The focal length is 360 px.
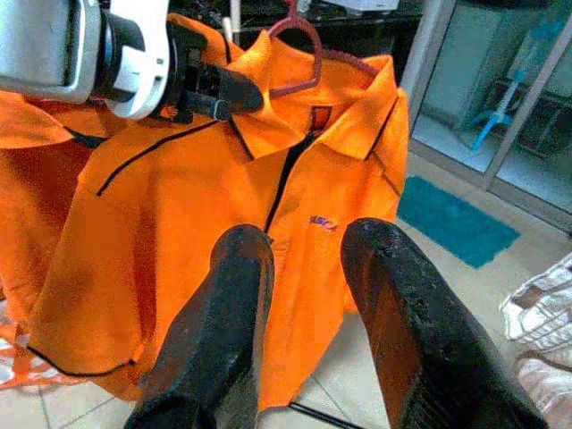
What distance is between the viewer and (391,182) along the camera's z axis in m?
0.422

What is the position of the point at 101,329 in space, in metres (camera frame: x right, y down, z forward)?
(-0.188, 0.121, 0.367)

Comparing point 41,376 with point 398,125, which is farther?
point 41,376

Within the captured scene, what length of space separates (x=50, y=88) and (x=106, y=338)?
0.281 m

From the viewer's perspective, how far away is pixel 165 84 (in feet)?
0.709

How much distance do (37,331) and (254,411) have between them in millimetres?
360

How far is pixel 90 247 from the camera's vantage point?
31.8 cm

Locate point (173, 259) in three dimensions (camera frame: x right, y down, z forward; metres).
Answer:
(-0.111, 0.049, 0.356)

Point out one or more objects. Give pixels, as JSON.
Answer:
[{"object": "red hanger", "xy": [300, 41]}]

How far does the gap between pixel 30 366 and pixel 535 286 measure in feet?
3.306

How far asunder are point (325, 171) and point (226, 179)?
114 mm

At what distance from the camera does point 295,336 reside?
0.568 meters

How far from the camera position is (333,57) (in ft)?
1.069

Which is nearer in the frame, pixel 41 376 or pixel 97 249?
pixel 97 249

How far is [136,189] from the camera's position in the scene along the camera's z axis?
0.314 meters

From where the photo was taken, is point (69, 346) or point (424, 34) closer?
point (69, 346)

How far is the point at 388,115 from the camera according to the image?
38.1 centimetres

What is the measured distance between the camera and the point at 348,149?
1.203 ft
